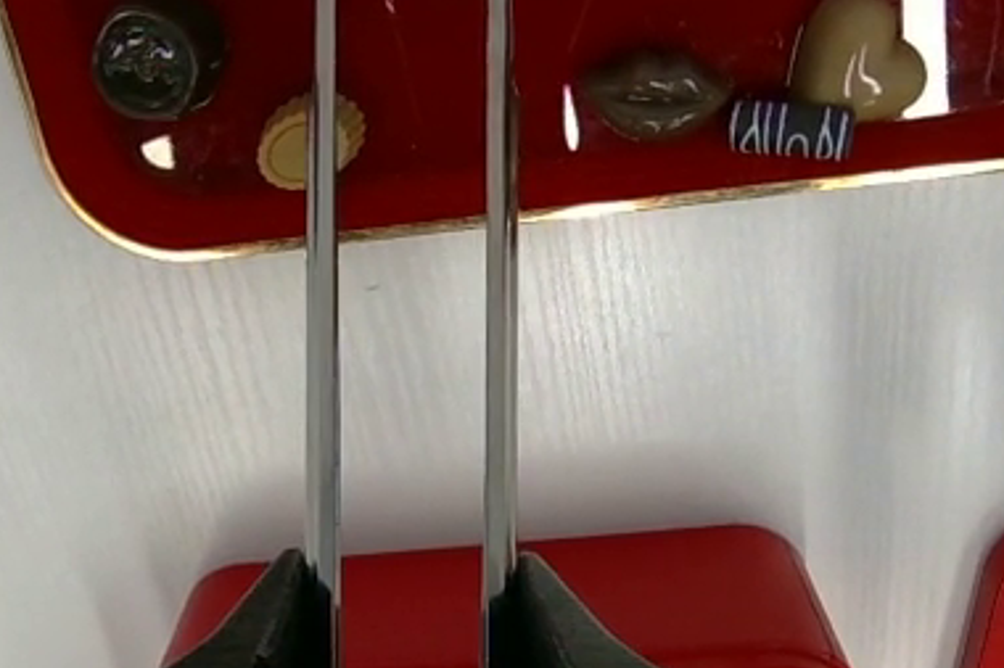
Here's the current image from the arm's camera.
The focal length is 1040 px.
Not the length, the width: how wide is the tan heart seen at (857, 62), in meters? 0.029
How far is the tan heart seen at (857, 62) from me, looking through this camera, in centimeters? 21.7
